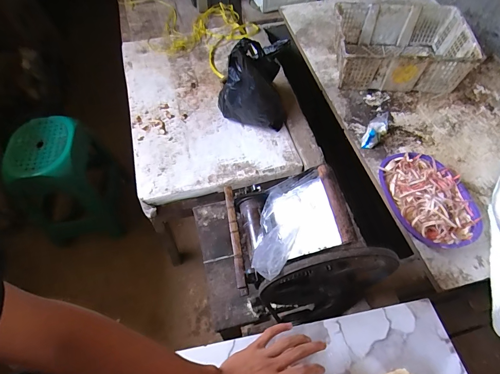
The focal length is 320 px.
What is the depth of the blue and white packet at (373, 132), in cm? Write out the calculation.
Endpoints: (385, 112), (368, 149)
True size ≈ 13.7 cm
Apparent size = √((385 - 368)² + (149 - 112)²) = 41 px
Depth = focal length · true size / apparent size = 320 · 13.7 / 41 = 106.9 cm
